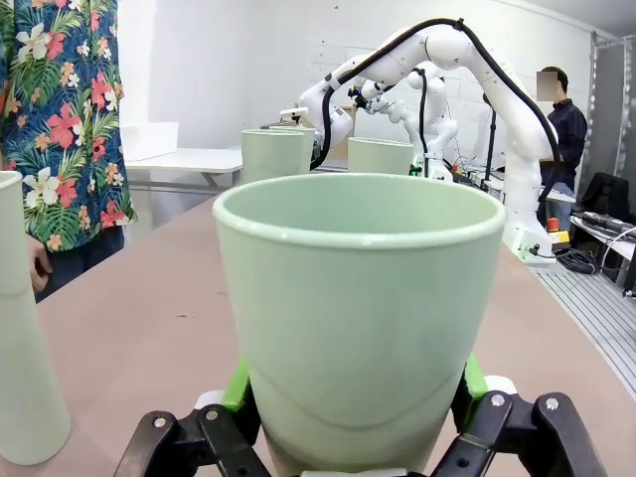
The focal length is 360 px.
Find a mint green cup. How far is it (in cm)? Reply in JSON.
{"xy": [272, 153], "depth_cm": 45.6}
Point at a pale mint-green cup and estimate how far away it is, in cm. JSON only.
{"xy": [379, 156], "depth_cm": 42.4}
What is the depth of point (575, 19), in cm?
255.7
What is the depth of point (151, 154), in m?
1.397
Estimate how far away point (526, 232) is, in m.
0.875
